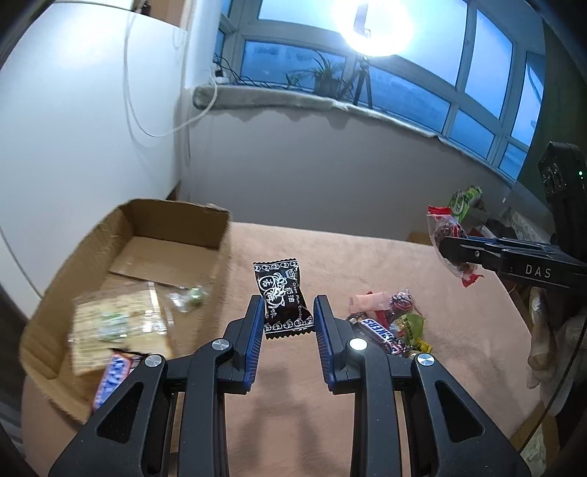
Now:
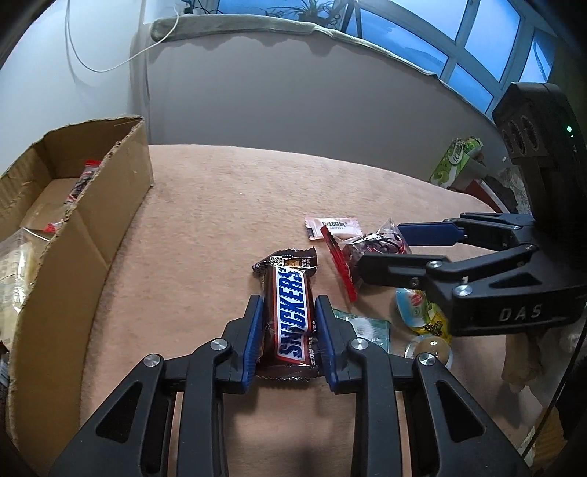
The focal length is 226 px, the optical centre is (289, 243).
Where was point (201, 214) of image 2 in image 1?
hidden
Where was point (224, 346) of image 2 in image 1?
on the gripper
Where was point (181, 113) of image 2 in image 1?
[219, 177]
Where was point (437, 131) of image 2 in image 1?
[440, 186]
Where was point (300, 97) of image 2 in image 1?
[321, 167]
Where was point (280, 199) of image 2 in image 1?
[318, 269]
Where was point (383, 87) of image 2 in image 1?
[391, 153]
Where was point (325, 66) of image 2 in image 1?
[342, 139]
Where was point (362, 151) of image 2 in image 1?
[374, 212]
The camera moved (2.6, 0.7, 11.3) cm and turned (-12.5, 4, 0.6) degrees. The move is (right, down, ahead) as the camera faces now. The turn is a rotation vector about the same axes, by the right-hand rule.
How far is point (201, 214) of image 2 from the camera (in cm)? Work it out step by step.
Match in image 1: hidden, so can't triangulate
Depth by eye: about 16.4 cm
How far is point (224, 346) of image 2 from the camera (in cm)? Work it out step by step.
Match in image 1: it moves with the camera, so can't triangulate
Depth by eye: about 7.6 cm
